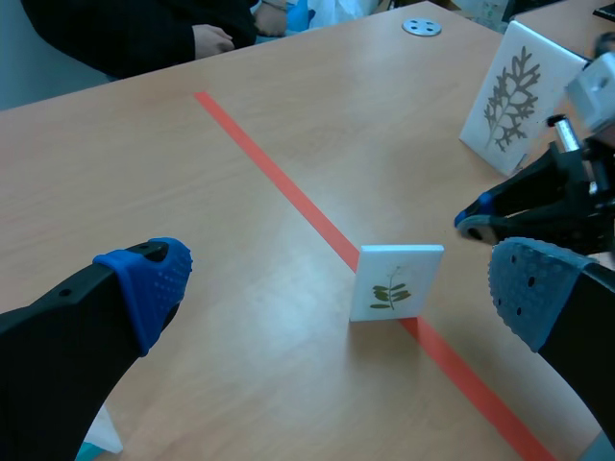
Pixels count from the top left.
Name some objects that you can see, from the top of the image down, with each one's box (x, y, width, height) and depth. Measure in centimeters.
white tile: [459, 21, 127, 154]; 38.8 cm
white tile: [350, 245, 94, 77]; 29.1 cm

